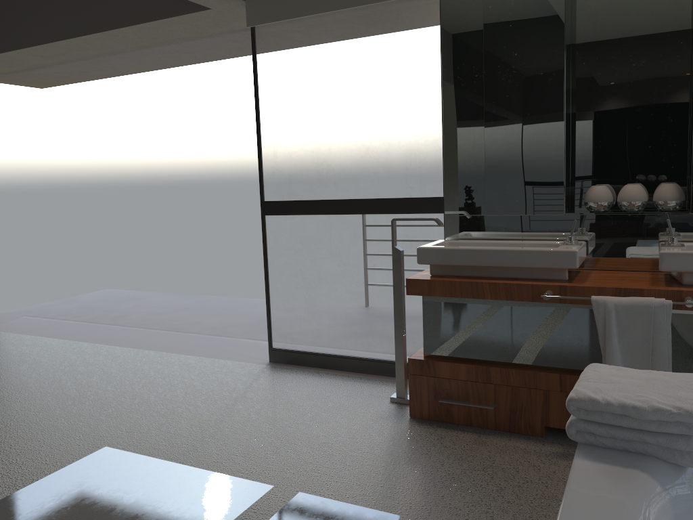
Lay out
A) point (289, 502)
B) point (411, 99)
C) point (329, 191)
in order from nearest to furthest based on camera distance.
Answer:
1. point (289, 502)
2. point (411, 99)
3. point (329, 191)

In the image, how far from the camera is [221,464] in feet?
8.49

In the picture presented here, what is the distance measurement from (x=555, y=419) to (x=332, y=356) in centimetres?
153

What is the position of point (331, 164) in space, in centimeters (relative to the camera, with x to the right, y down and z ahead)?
(-16, -95, 642)

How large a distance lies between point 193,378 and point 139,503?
1488 millimetres

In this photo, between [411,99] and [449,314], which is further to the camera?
[411,99]

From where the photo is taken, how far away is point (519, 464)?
8.13 feet

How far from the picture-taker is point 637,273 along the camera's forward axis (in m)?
2.83

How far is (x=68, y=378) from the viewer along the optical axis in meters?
3.87

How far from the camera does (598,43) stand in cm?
303

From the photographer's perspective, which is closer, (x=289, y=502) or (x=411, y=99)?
(x=289, y=502)

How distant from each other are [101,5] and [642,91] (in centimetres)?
358

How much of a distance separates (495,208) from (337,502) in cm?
168

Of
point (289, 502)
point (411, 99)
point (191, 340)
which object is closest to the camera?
point (289, 502)

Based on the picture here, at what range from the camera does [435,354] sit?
2964mm

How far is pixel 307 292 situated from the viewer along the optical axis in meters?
6.45

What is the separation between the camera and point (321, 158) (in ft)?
21.0

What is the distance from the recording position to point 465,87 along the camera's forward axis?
10.3ft

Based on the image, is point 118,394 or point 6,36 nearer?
point 118,394

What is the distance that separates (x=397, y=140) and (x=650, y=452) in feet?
16.0

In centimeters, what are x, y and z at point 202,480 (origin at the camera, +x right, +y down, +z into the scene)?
(-59, 92, 245)

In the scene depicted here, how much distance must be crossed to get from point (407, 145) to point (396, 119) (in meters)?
0.28

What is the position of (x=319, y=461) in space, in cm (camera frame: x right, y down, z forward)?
(-11, 89, 258)
